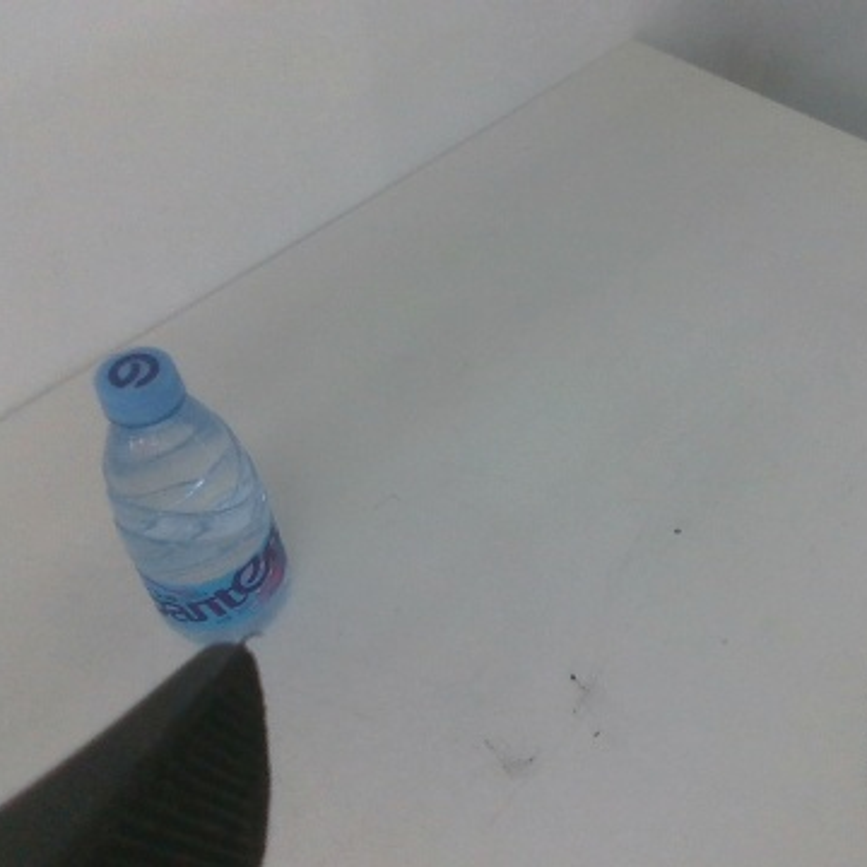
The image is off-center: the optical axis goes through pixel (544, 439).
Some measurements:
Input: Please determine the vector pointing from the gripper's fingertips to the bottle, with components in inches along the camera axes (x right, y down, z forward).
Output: (-6.1, -0.5, 13.2)
